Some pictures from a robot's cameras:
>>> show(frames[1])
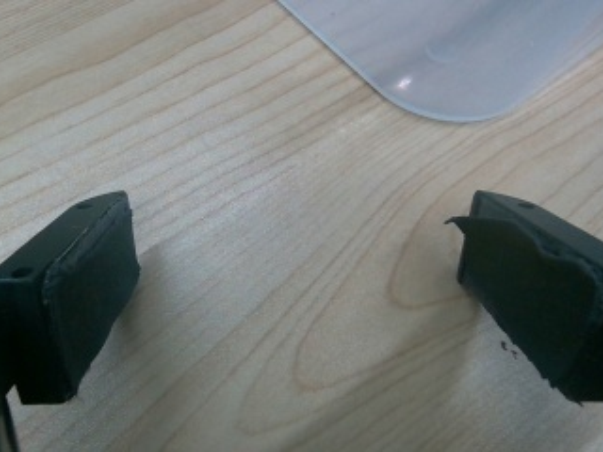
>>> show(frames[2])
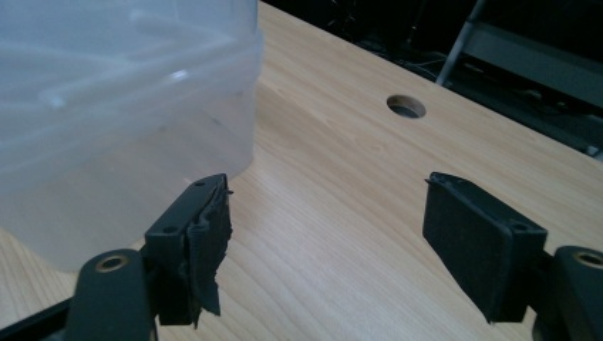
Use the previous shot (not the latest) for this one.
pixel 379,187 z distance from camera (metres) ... 0.12
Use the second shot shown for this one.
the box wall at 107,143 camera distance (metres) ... 0.16
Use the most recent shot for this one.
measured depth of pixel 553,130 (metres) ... 1.54
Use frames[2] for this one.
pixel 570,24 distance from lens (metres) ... 1.41
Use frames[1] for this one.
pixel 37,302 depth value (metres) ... 0.06
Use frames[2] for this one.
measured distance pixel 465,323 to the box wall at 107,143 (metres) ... 0.25
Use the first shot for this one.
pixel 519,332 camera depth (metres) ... 0.08
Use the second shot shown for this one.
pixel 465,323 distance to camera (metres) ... 0.21
